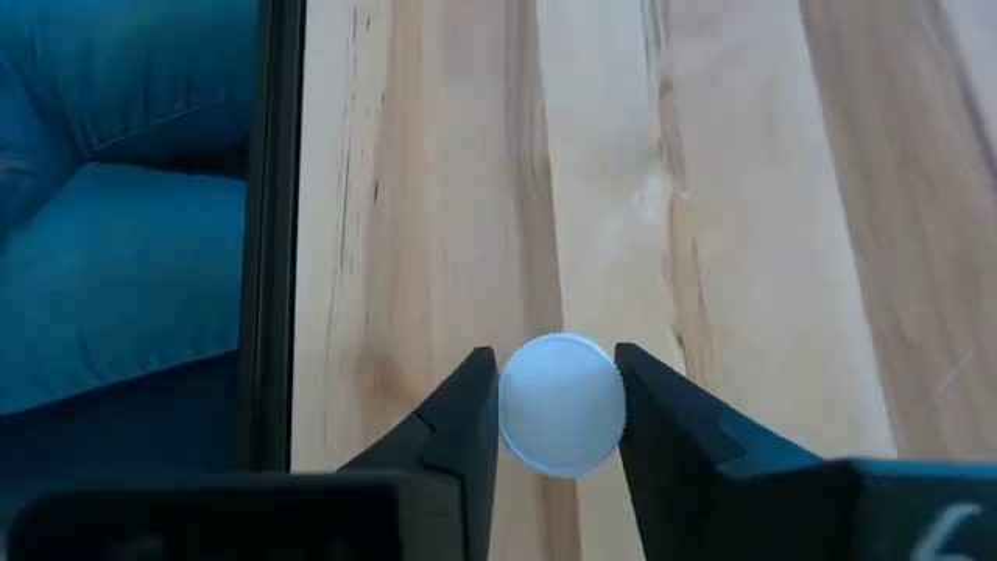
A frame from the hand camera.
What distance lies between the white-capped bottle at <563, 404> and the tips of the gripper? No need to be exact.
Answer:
Distance is 2 cm.
